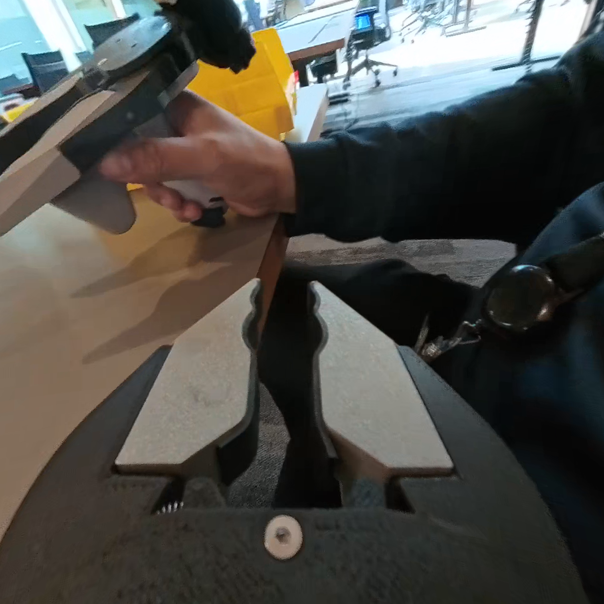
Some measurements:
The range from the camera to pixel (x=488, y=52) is 152.0 inches.
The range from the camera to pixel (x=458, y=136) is 9.8 inches.
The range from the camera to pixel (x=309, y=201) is 9.8 inches.
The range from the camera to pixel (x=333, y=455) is 2.8 inches.
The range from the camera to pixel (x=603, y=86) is 8.8 inches.
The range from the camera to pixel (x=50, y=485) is 2.2 inches.
